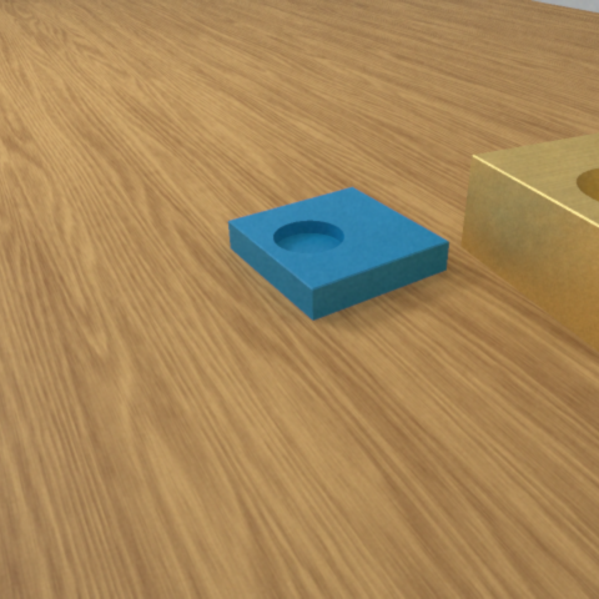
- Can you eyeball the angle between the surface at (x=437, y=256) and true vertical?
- about 0°
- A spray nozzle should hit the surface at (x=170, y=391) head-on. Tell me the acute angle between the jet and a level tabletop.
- about 90°
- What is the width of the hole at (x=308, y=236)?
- about 3 centimeters
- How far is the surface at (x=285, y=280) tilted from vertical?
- about 0°
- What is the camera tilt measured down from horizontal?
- about 33°
